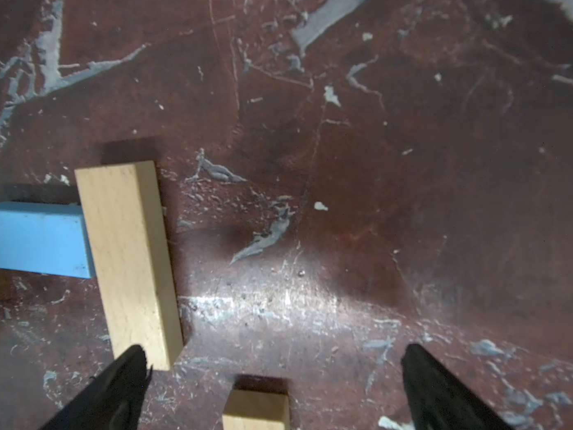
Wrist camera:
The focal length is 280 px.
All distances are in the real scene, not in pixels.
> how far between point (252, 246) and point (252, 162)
Straight line: 3.5 centimetres.
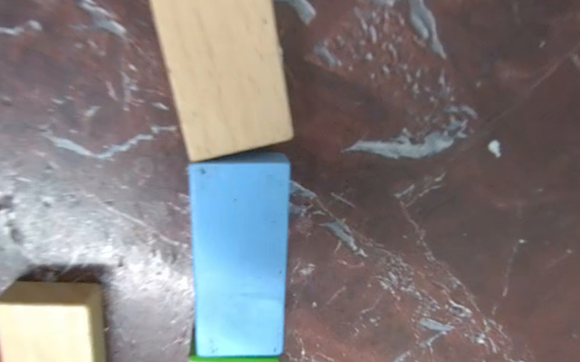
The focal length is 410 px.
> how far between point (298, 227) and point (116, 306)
Straight line: 6.9 centimetres.
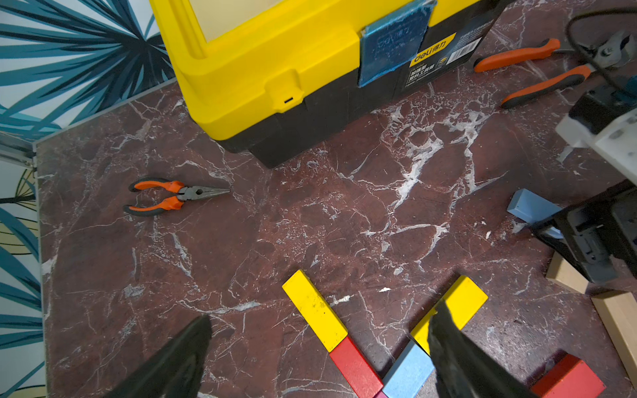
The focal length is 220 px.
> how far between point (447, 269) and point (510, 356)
Straight line: 10.4 centimetres.
